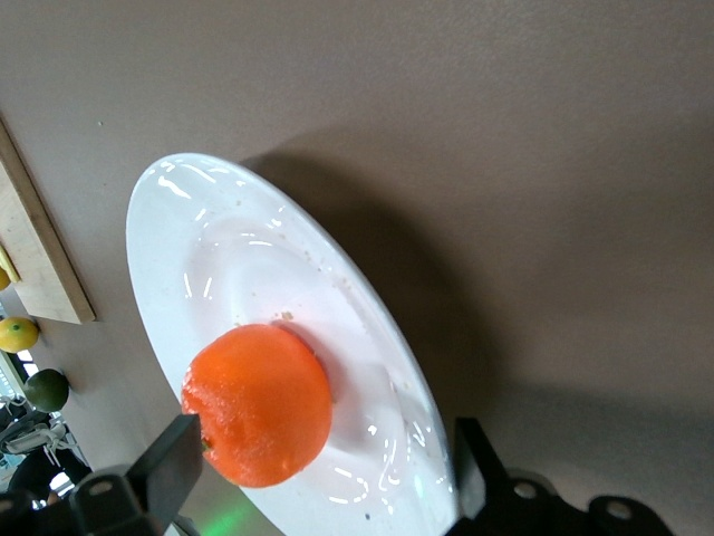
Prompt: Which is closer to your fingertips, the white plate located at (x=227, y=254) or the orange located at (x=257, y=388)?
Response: The orange.

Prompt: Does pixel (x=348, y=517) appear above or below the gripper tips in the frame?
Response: Below.

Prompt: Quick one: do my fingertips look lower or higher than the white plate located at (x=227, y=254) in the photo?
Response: Lower.

